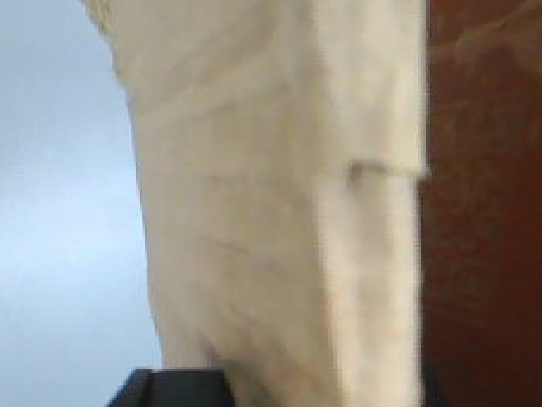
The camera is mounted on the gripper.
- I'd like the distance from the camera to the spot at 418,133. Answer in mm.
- Close to 67 mm.
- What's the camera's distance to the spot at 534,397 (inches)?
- About 6.6 in from the camera.
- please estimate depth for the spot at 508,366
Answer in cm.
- It's 17.8 cm away.
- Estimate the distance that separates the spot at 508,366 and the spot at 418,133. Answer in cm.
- About 12.3 cm apart.
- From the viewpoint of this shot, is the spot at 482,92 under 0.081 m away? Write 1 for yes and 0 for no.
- 0
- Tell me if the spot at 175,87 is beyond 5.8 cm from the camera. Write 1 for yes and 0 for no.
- 1
